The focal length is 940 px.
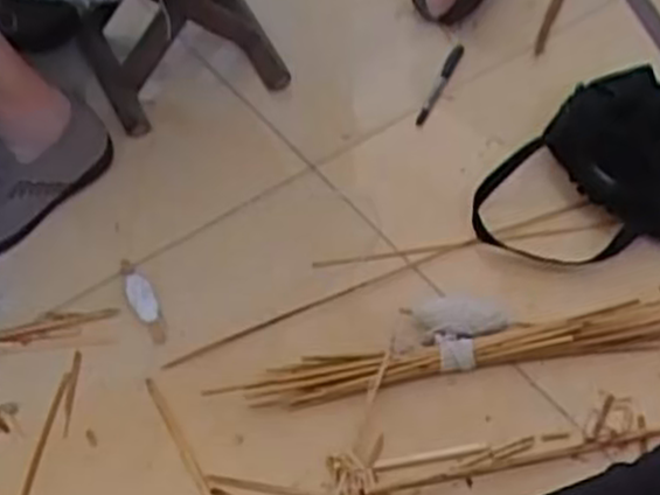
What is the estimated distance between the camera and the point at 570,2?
1238 mm

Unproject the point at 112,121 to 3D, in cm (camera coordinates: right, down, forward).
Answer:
(-24.0, -13.9, 102.8)

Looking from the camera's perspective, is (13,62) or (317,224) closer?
(13,62)

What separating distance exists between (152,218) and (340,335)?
24.3cm

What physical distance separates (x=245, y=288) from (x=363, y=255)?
0.13 metres

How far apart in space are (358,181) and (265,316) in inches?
8.27

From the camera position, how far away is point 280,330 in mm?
896

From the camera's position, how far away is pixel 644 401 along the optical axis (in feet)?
2.75

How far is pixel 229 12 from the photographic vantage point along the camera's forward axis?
110.9 cm

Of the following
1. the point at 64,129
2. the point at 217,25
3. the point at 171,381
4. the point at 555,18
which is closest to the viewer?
the point at 171,381

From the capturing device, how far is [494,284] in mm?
925

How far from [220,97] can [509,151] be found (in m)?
0.35

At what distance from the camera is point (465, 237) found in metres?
0.97

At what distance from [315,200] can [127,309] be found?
0.790 feet

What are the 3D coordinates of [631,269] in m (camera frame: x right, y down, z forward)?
(0.292, 0.021, 0.913)

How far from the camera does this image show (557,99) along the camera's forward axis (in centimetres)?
116.7

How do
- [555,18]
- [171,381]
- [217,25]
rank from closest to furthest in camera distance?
[171,381] → [217,25] → [555,18]

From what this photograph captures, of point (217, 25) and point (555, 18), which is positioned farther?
point (555, 18)

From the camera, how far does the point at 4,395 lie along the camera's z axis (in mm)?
856

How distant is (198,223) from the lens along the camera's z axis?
3.228ft

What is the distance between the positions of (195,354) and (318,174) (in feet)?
0.89

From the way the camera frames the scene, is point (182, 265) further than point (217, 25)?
No

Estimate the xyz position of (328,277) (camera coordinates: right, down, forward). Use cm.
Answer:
(-0.1, 3.0, 93.6)
